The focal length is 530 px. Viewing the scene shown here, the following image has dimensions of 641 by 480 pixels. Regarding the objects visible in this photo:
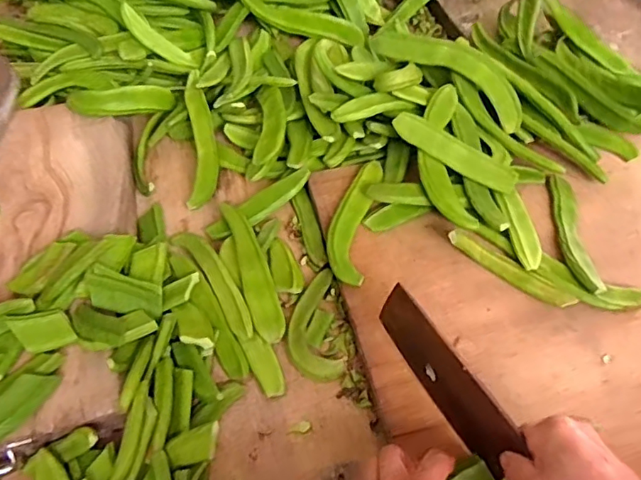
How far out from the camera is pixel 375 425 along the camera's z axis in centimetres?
50.9

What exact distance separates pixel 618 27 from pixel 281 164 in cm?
63.3

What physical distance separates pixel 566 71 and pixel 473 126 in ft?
0.630

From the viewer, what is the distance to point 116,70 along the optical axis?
2.481 feet

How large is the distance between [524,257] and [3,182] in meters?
0.616

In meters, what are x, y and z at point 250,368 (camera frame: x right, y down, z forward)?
(-0.071, 0.131, 0.535)

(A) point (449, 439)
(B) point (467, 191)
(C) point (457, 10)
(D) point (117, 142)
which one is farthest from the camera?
(C) point (457, 10)

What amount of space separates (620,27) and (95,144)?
33.38 inches

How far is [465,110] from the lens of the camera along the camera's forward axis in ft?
2.186

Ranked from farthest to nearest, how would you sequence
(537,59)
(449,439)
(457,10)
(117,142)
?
1. (457,10)
2. (537,59)
3. (117,142)
4. (449,439)

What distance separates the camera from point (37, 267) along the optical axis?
551 millimetres

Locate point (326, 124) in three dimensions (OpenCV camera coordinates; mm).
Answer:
(8, -150, 682)

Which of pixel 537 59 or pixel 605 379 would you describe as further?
pixel 537 59

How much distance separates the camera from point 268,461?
0.489 m

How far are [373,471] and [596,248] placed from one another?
0.378 metres

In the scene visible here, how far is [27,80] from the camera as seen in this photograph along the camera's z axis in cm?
74.0

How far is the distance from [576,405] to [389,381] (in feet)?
0.582

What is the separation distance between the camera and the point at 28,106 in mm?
714

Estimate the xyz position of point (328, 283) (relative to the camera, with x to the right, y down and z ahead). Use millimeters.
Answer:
(9, 50, 593)

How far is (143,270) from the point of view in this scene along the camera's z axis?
562 millimetres

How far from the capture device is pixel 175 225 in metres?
0.654

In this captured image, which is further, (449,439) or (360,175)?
(360,175)
